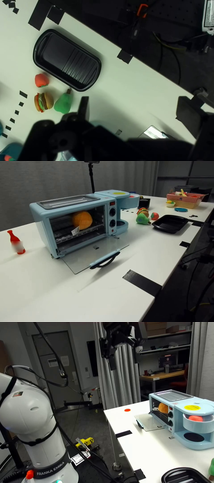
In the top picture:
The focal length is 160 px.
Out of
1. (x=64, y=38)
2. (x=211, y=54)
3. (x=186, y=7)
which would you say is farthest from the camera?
(x=211, y=54)

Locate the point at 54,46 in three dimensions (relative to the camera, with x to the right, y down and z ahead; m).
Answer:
(-0.201, -0.129, 0.623)

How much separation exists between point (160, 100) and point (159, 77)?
93 mm

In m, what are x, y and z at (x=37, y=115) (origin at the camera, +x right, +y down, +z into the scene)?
(-0.316, 0.159, 0.733)

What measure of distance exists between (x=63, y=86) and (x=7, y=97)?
0.897ft

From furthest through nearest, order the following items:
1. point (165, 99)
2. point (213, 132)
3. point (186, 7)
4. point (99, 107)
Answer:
point (99, 107)
point (165, 99)
point (186, 7)
point (213, 132)

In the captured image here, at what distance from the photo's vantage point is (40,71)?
0.66m

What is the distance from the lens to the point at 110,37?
138.7 centimetres

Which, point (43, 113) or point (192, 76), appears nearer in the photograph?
point (43, 113)

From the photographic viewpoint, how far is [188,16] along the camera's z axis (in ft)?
1.75

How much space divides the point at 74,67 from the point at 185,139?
541mm

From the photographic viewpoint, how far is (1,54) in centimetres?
65.6

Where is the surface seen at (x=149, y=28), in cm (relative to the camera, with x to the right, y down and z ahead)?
(14.5, -17.9, 56.7)

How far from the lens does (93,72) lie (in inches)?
24.78

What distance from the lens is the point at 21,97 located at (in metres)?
0.71

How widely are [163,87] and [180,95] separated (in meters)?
0.07

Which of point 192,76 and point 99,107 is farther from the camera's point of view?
point 192,76

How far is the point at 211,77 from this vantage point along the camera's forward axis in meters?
1.41

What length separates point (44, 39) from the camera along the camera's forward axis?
1.986 feet

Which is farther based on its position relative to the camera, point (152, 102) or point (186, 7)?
point (152, 102)

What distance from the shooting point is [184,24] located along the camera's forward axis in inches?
21.34

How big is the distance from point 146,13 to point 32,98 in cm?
56.8

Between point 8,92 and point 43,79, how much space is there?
0.21 meters
